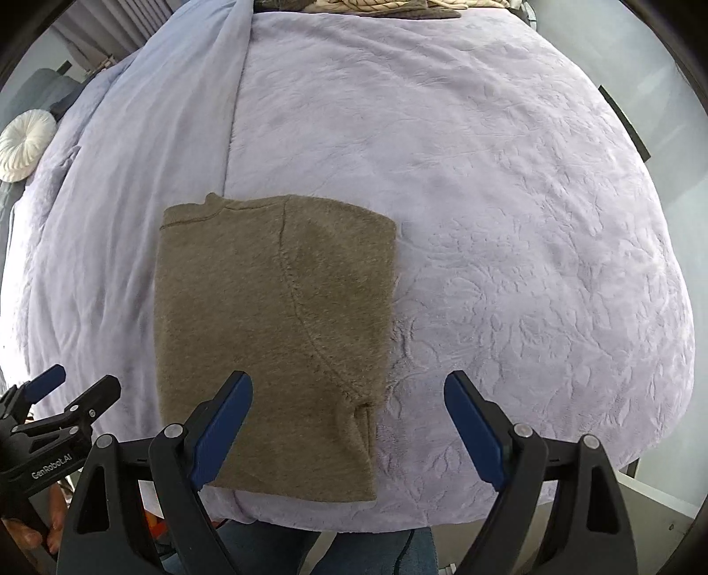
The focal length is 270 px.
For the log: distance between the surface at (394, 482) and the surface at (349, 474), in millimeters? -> 53 mm
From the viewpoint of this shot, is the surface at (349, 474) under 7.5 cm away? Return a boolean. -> false
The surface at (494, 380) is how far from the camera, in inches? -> 8.4 in
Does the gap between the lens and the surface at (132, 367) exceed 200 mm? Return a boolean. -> true
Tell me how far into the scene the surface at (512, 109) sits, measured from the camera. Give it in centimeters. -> 26.0 cm
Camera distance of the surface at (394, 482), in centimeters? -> 20.4 cm
